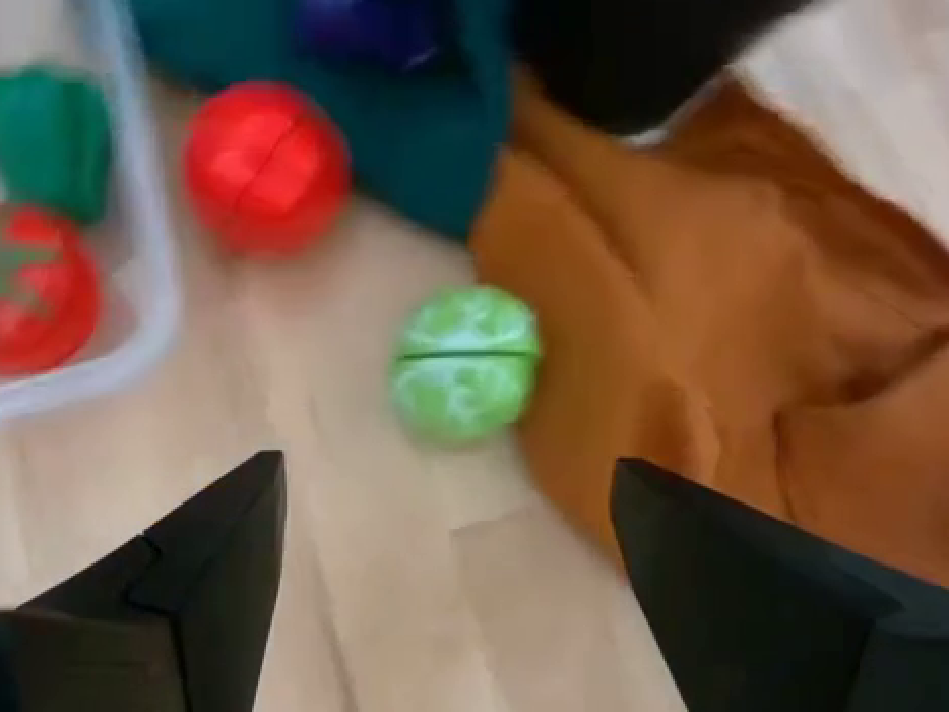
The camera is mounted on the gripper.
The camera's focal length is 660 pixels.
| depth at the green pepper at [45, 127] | 0.217 meters |
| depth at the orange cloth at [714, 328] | 0.233 meters |
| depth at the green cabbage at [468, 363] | 0.205 meters |
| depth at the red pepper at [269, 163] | 0.208 meters |
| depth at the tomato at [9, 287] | 0.196 meters |
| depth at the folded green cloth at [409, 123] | 0.233 meters |
